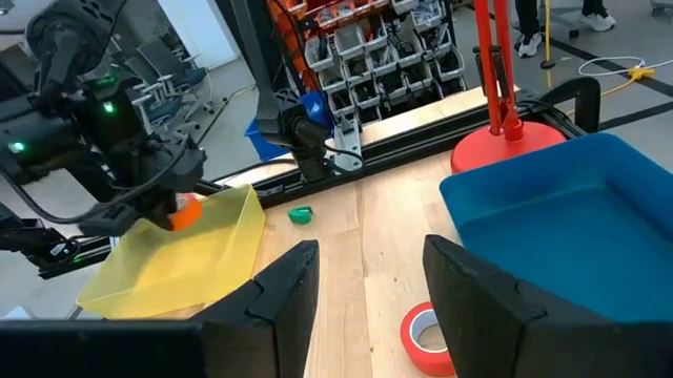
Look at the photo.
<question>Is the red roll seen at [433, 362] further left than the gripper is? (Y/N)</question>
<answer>N</answer>
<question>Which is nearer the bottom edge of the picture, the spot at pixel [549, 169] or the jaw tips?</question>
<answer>the jaw tips</answer>
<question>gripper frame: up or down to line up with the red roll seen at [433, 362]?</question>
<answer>down</answer>
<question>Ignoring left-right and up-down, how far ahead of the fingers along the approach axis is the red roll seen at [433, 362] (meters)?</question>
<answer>0.121 m</answer>
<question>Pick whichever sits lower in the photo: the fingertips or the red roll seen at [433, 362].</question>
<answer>the red roll seen at [433, 362]</answer>
